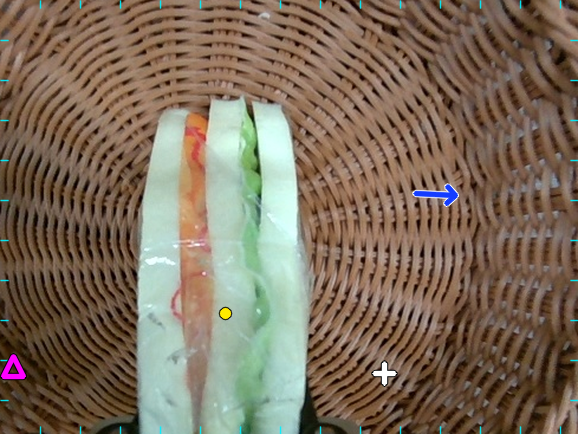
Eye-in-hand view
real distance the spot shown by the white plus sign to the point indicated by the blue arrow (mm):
82
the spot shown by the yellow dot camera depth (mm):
120
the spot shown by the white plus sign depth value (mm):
200
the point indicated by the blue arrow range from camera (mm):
190
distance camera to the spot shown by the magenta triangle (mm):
204
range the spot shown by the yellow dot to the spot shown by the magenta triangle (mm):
147
